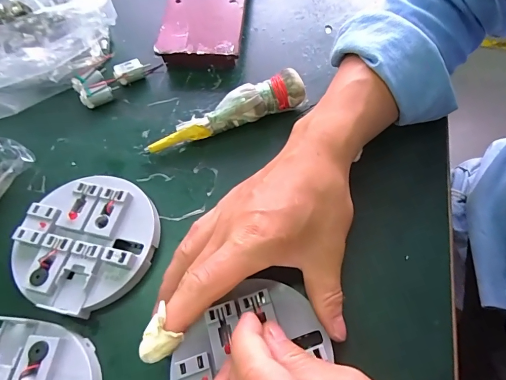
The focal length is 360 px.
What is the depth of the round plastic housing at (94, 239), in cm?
27.9
